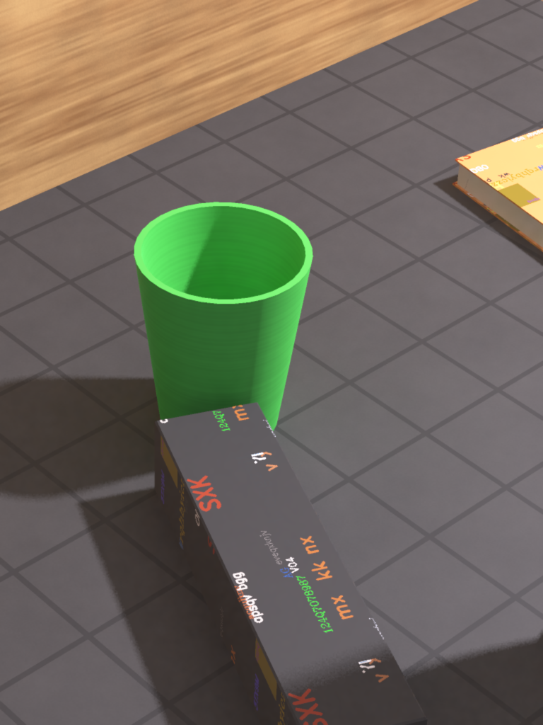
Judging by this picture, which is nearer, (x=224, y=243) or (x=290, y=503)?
(x=290, y=503)

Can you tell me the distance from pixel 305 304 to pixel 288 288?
144 millimetres

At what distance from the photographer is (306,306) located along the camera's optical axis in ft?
3.29

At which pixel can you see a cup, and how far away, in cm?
(221, 333), 86.3 cm

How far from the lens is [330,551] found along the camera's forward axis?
810 millimetres

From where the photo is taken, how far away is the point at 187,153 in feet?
3.65

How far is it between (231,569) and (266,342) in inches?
4.60

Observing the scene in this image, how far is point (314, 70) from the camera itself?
46.62 inches

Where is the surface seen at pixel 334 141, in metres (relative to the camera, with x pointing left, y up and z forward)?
(-0.034, 0.120, 1.127)

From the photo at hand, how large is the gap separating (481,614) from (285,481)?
0.316ft

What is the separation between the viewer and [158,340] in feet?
2.90

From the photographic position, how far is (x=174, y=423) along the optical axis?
0.87 metres

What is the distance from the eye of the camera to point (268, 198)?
1079mm

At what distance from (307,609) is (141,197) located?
1.153 feet

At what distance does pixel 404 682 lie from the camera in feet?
2.48

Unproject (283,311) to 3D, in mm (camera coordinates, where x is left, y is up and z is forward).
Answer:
(-5, 21, 869)

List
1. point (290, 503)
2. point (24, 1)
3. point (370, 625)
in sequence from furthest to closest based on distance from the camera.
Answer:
1. point (24, 1)
2. point (290, 503)
3. point (370, 625)

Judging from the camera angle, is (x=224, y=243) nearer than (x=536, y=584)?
No
